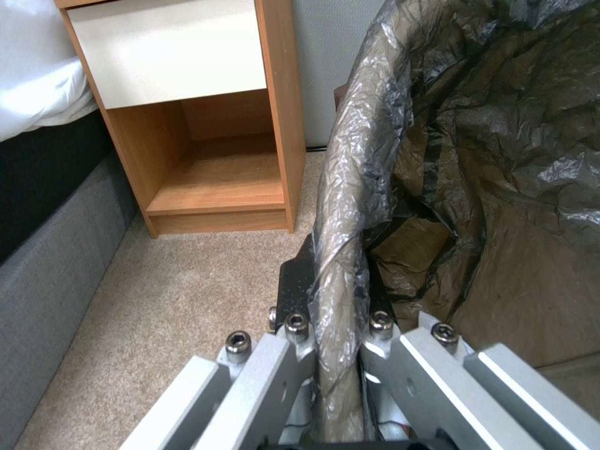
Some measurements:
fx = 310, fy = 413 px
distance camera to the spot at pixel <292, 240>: 713 millimeters
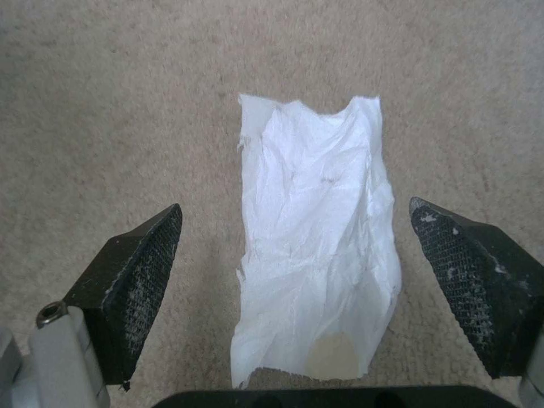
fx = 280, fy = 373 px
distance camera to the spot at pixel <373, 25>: 215 millimeters
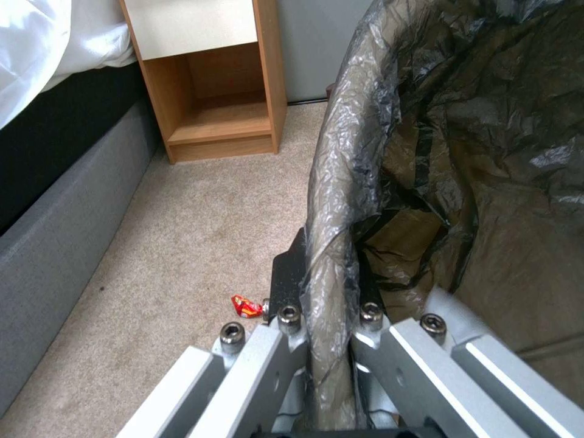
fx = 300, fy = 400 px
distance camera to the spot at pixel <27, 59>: 516 millimeters
